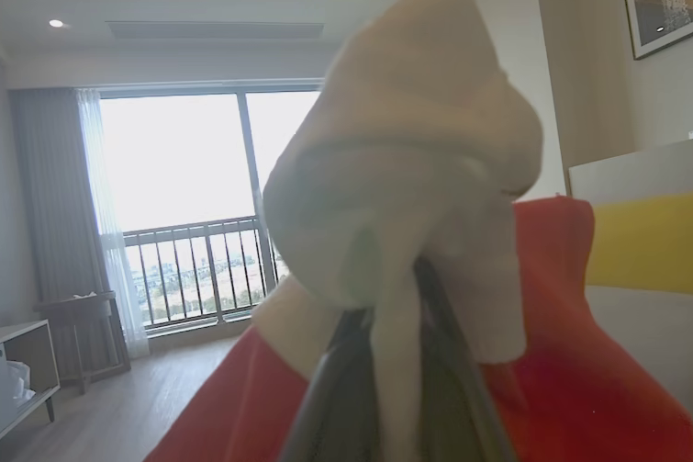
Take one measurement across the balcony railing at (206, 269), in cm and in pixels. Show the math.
Actual span ~ 73.0 cm
Opposite edges: (201, 223), (213, 318)
Span in the image = sqrt((213 - 201)**2 + (318 - 223)**2) = 96 px
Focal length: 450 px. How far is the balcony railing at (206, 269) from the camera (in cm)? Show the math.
Distance = focal length * actual span / span in the image = 450 * 73.0 / 96 = 342.2 cm
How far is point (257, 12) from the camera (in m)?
2.97
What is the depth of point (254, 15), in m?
2.99
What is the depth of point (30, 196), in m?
2.87
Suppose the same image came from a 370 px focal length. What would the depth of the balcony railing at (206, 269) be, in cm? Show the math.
Distance = focal length * actual span / span in the image = 370 * 73.0 / 96 = 281.4 cm
